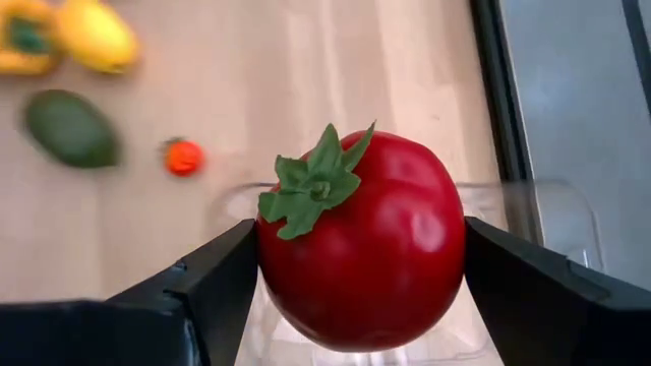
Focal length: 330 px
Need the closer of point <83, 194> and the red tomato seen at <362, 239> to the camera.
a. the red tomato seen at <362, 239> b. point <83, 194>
a.
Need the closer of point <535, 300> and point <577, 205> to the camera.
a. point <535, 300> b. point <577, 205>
a.
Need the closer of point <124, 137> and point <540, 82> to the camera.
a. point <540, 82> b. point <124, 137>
b.
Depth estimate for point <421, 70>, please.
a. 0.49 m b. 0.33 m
b.
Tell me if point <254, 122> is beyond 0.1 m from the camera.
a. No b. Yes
b.
